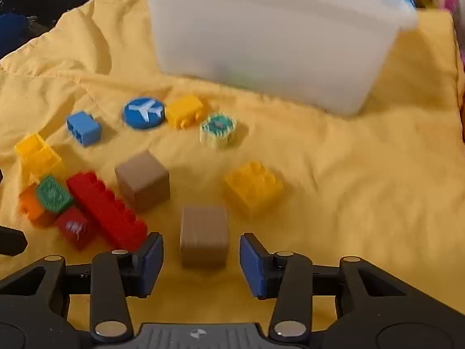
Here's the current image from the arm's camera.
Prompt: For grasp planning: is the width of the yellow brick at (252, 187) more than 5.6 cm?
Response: No.

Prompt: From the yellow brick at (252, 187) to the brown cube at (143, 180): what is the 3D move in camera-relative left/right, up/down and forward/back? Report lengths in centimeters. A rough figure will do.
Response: 8 cm to the left, 1 cm up, 1 cm back.

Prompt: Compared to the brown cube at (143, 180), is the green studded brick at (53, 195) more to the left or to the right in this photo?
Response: Left.

